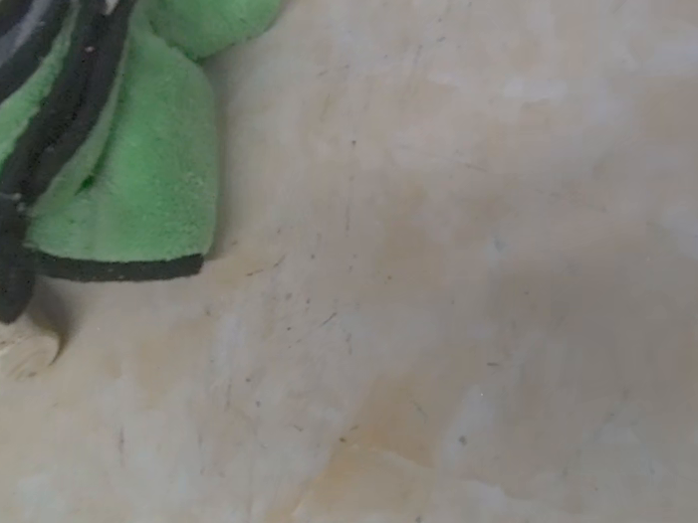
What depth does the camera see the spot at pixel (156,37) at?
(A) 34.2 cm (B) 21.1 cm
B
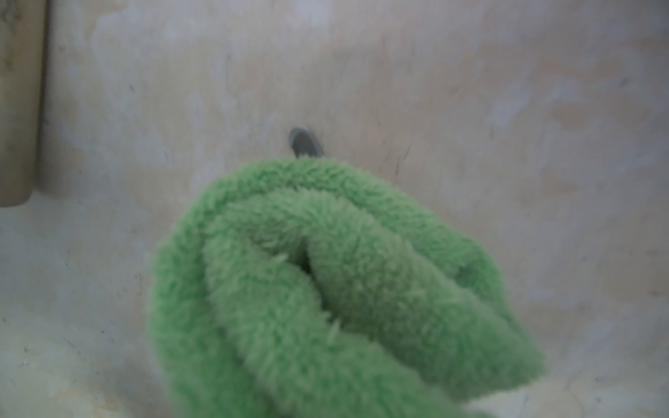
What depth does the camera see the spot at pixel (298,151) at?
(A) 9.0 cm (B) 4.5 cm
A
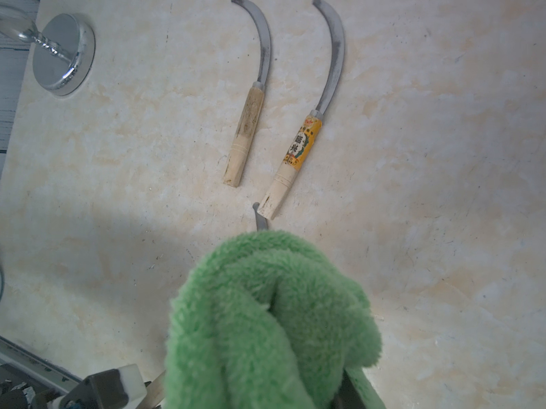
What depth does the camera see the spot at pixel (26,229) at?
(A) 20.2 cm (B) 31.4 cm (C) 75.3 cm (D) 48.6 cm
D
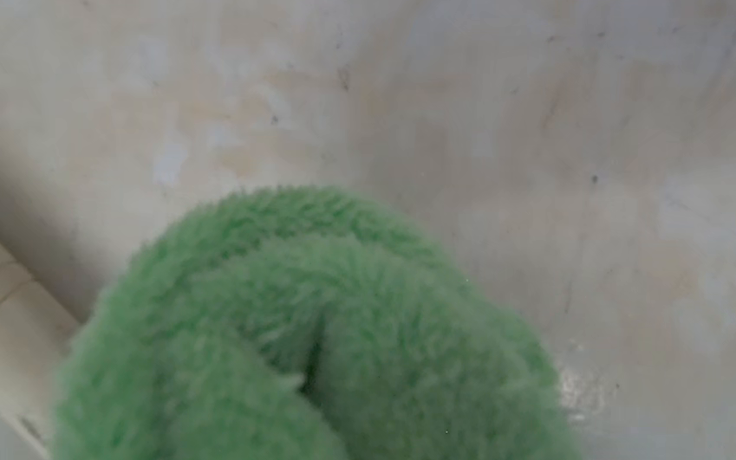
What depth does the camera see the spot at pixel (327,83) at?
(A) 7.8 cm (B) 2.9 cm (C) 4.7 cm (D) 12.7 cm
D
